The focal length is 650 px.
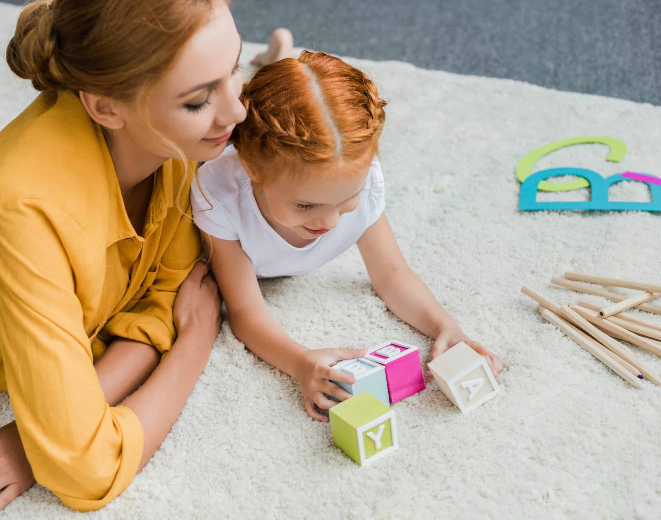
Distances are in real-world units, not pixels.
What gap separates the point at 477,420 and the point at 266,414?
29 cm

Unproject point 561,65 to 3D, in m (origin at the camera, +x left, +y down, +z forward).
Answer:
(-0.68, -0.57, 1.92)

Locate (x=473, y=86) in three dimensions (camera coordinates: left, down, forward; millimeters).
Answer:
(-383, -464, 1735)

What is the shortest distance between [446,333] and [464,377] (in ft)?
0.39

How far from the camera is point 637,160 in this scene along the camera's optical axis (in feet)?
4.54

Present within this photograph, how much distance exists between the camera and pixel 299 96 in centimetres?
85

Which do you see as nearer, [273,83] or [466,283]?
[273,83]

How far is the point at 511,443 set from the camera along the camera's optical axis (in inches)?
32.6

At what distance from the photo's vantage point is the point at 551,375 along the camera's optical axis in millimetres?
923

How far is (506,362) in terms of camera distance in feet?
3.16

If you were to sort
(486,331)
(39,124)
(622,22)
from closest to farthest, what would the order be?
(39,124)
(486,331)
(622,22)

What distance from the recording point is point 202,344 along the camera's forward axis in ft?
3.29

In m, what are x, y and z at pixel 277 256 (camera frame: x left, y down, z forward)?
(0.09, -0.01, 1.06)

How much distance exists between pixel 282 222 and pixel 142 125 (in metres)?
0.23

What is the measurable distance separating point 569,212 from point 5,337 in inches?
39.7

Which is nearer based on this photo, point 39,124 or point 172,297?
point 39,124

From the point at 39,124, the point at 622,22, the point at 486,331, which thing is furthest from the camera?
the point at 622,22

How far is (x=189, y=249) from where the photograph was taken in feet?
3.53

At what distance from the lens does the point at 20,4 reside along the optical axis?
2.59 meters

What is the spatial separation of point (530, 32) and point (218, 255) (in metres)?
1.57

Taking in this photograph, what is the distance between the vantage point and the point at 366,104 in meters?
0.88

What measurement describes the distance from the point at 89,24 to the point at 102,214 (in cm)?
23
